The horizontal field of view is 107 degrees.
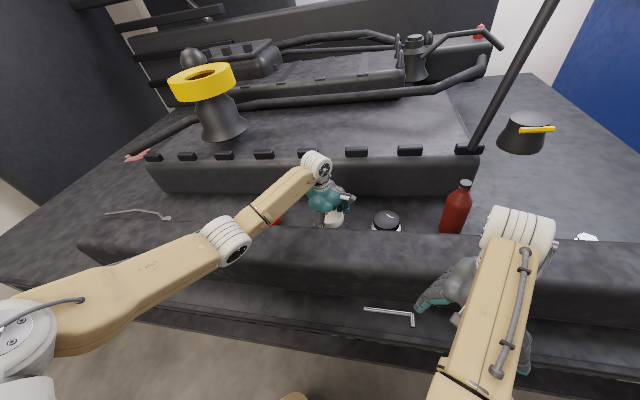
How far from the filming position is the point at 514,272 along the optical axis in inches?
11.37

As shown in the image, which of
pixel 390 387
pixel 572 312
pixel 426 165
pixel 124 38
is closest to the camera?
pixel 572 312

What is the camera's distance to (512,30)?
7.709 ft

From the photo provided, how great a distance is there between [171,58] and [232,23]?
69.7cm

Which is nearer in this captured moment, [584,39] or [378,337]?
[378,337]

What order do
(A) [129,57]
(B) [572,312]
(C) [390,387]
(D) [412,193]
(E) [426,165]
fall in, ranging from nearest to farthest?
(B) [572,312], (E) [426,165], (D) [412,193], (C) [390,387], (A) [129,57]

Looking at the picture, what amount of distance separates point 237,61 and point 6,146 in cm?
180.8

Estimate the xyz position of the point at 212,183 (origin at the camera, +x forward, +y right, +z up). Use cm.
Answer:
(118.7, -53.9, 8.3)

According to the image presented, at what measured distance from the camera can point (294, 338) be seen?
1207mm

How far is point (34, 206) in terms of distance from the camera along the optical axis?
199.4 centimetres

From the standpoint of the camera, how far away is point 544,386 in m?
0.944

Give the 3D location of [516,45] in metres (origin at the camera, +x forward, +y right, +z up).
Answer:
(2.425, 2.013, 1.582)

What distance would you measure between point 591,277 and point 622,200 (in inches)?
24.67

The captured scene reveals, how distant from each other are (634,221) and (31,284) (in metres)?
2.323

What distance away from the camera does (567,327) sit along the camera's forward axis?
0.629 meters

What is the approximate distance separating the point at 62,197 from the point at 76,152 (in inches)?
32.82

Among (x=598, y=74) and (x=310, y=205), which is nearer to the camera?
(x=310, y=205)

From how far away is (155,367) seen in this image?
1.430m

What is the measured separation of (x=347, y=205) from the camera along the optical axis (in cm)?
89.2

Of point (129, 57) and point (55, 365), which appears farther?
point (129, 57)

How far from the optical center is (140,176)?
60.69 inches

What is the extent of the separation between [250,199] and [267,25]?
141.9cm

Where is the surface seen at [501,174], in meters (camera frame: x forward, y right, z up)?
(1.065, 0.817, 0.115)
